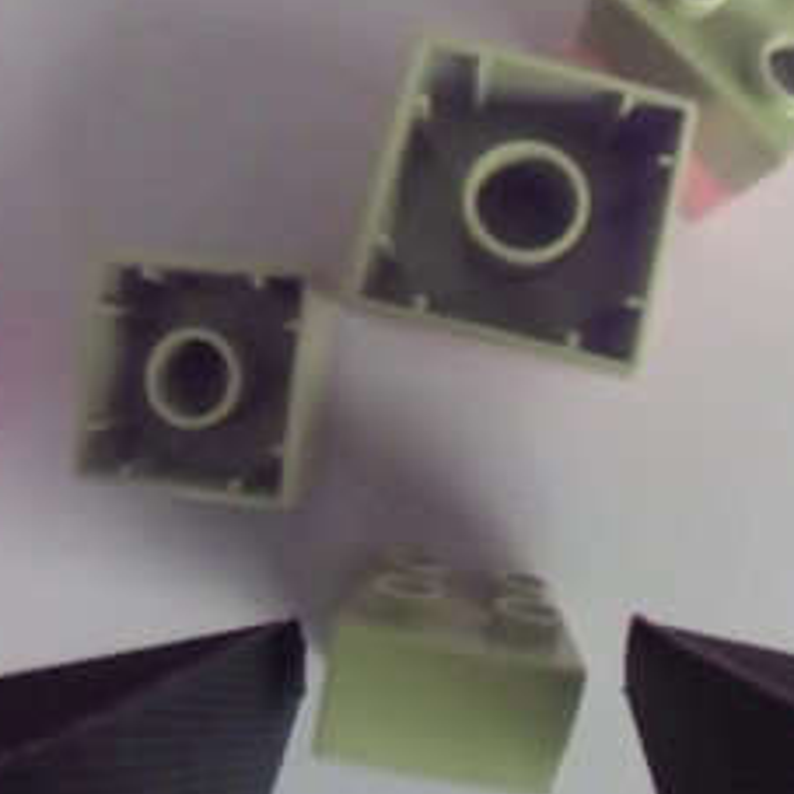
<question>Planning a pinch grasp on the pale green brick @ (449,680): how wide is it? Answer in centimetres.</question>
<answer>About 3cm.</answer>
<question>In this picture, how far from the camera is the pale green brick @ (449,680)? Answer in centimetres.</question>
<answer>I'd estimate 9cm.</answer>
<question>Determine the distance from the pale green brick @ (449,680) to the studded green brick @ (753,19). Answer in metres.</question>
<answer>Straight line: 0.09m.</answer>
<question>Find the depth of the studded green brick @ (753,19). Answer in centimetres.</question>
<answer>Estimated at 8cm.</answer>
